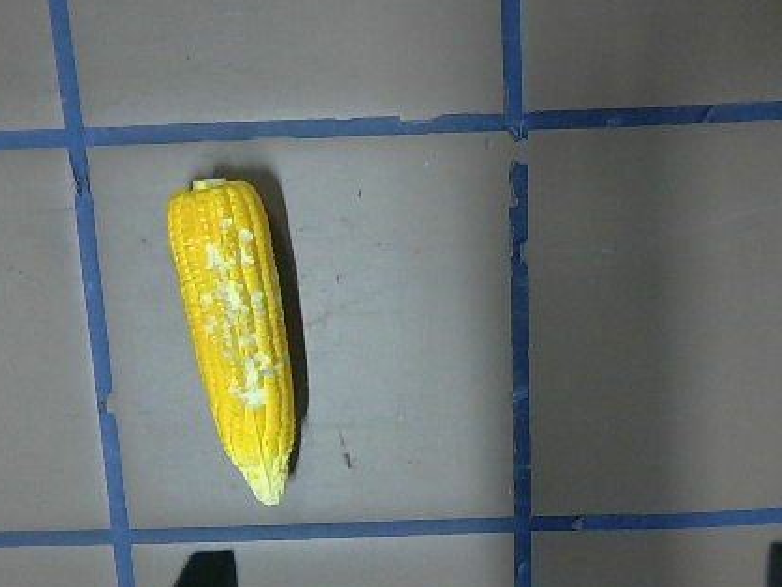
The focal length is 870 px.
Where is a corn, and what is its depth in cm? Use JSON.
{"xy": [221, 245], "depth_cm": 44.6}
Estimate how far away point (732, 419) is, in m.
0.503
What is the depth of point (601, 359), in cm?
49.6
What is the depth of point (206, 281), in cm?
44.9
